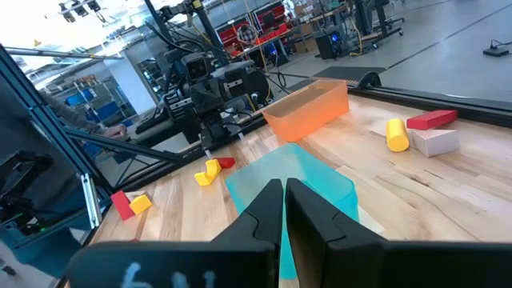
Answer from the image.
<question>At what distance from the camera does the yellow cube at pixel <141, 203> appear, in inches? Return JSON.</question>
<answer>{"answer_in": 23.5}</answer>
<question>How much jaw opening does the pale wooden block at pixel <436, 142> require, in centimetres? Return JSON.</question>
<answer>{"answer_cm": 3.5}</answer>
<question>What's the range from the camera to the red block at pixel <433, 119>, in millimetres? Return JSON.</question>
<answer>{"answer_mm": 375}</answer>
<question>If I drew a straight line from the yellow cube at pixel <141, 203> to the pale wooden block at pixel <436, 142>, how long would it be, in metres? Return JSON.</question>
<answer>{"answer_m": 0.592}</answer>
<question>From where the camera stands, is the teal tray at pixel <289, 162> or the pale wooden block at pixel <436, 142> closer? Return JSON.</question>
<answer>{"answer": "pale wooden block"}</answer>
